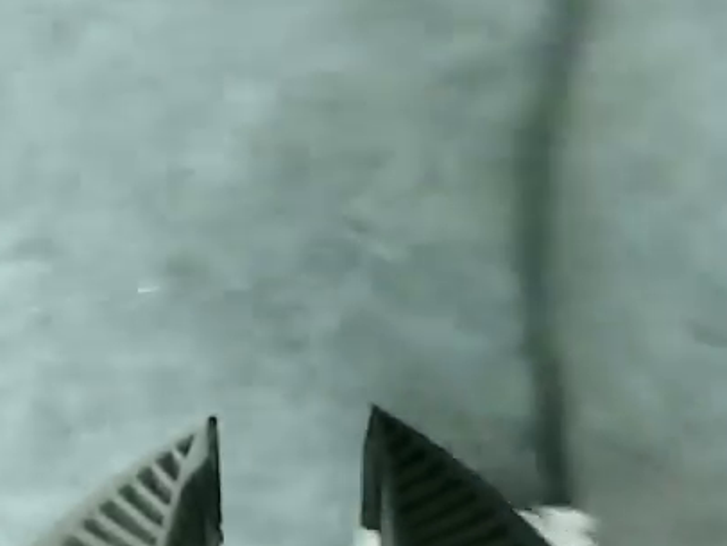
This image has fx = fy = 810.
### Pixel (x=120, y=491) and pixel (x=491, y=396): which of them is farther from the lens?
pixel (x=491, y=396)

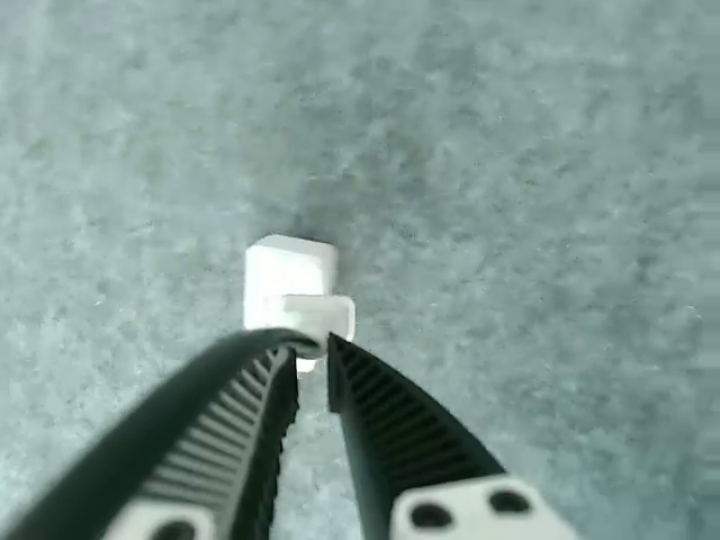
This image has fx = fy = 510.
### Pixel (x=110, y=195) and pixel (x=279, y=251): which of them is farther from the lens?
pixel (x=110, y=195)

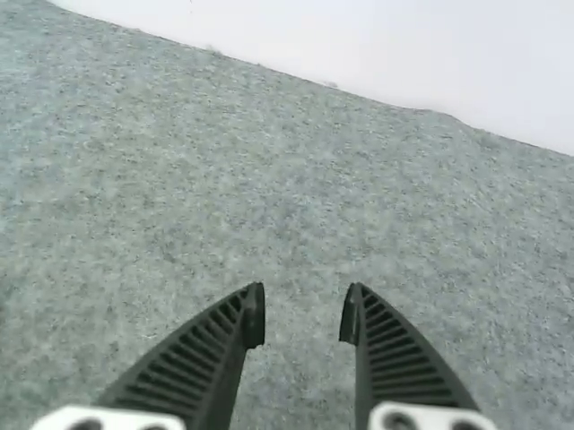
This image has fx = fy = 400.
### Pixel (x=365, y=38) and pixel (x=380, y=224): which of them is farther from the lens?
pixel (x=365, y=38)

